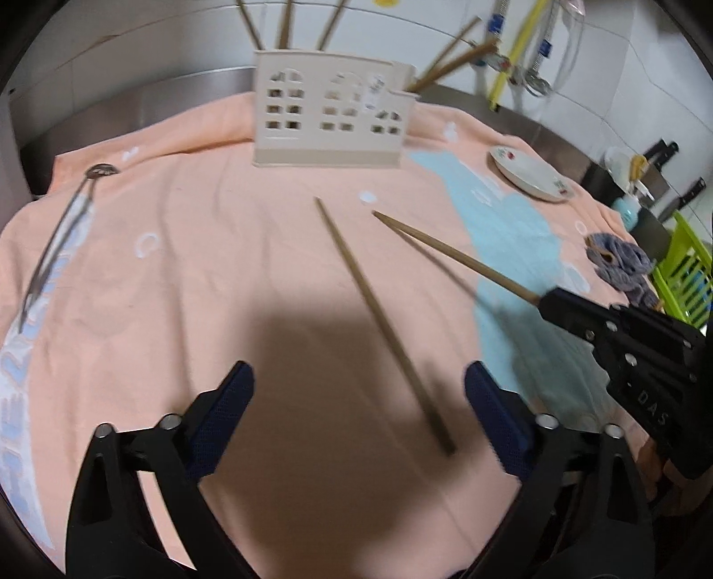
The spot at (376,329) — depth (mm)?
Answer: Around 175 mm.
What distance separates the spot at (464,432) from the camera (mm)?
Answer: Around 138 mm.
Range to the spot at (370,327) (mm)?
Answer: Around 175 mm.
